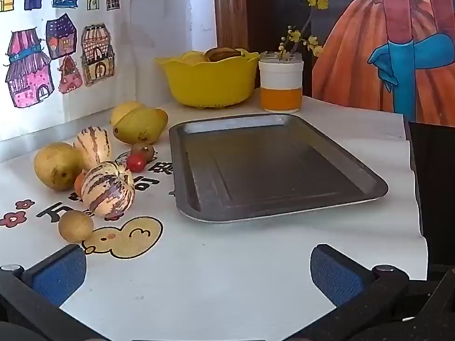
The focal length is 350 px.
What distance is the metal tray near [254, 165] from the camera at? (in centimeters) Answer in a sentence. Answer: From the lens, the metal tray near [254, 165] is about 40.9 centimeters away.
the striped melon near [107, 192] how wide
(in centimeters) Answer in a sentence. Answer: The striped melon near [107, 192] measures 4.6 centimeters across.
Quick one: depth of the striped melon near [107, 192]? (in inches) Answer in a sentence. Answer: The striped melon near [107, 192] lies at roughly 11.3 inches from the camera.
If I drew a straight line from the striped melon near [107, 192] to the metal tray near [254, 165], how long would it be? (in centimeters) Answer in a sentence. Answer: Taking depth into account, the striped melon near [107, 192] and the metal tray near [254, 165] are 19.0 centimeters apart.
